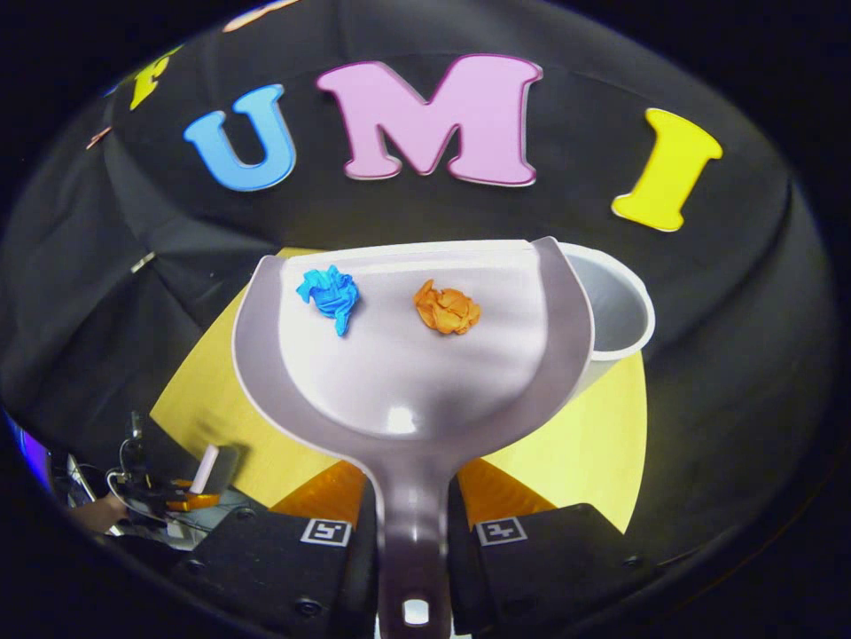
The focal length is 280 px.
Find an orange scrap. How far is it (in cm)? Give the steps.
Position in the image: (447, 307)
Endpoints: (414, 294), (474, 324)
Size in pixels = √((474 - 414)² + (324 - 294)²) = 67 px
Actual size ≈ 4.2 cm
Depth = focal length × actual size / size in pixels = 280 × 4.2 / 67 = 17.6 cm
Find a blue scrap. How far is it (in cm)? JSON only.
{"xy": [329, 294], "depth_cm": 17.6}
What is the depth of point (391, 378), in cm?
15.6
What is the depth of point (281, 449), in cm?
32.9
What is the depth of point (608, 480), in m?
0.257
